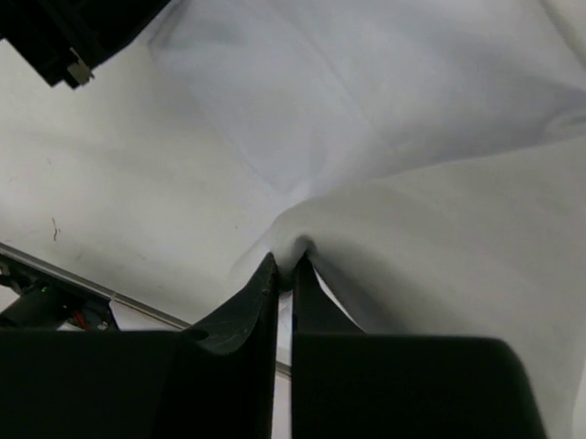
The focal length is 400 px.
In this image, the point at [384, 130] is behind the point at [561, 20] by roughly 2.3 inches.
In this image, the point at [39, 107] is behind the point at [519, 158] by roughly 5.4 inches.
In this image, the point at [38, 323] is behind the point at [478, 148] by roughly 11.1 inches.
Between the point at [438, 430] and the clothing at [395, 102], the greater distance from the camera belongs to the clothing at [395, 102].
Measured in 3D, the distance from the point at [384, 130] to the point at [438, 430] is 7.9 inches.
